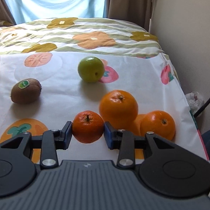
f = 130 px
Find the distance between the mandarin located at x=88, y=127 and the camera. 5 inches.
